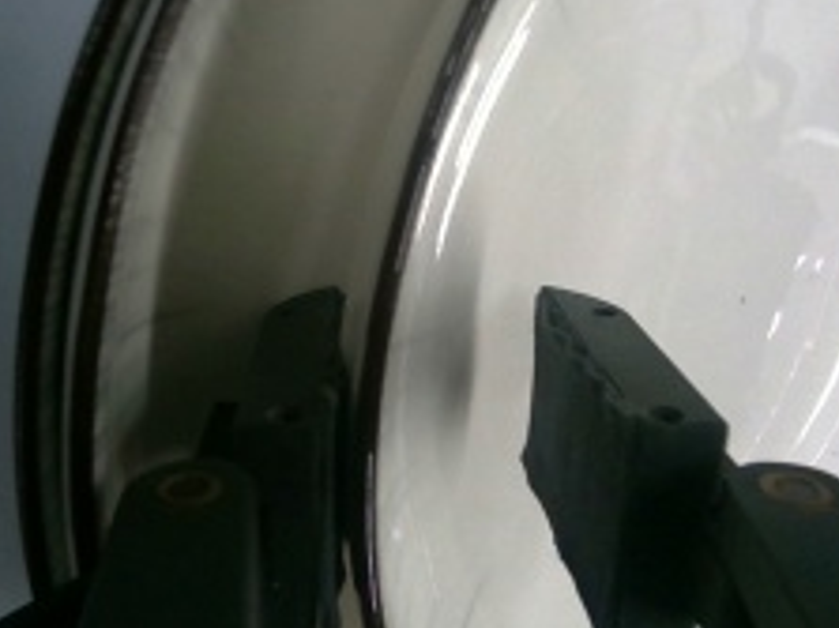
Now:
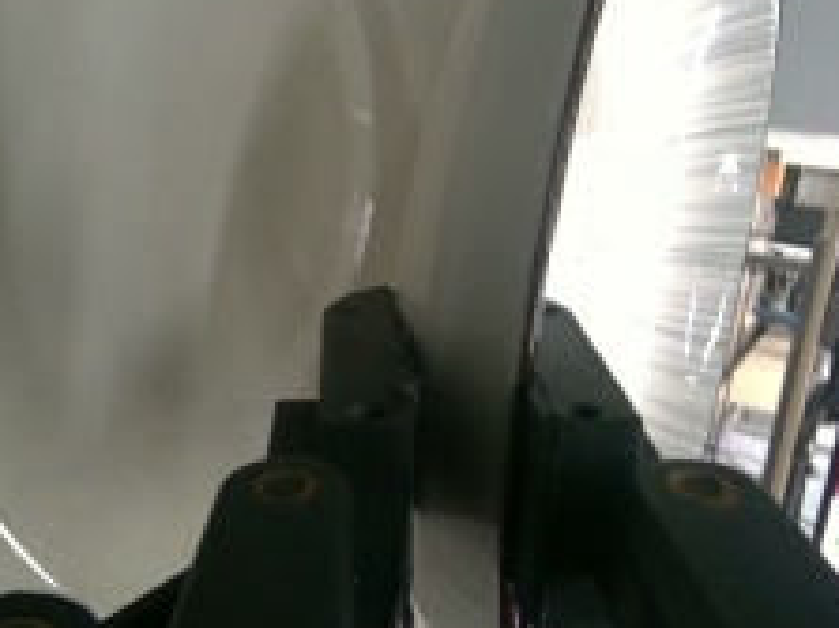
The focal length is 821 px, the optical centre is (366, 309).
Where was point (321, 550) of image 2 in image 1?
on the gripper
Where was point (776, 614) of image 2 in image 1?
on the gripper
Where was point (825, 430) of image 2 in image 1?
out of view
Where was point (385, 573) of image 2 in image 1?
on the gripper
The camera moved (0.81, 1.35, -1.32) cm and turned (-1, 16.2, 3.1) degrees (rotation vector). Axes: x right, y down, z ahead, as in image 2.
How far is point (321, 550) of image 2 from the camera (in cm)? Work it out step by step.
In image 1: it moves with the camera, so can't triangulate
Depth by eye ≈ 6.3 cm
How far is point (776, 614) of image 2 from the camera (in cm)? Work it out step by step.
In image 1: it moves with the camera, so can't triangulate
Depth by eye ≈ 5.5 cm
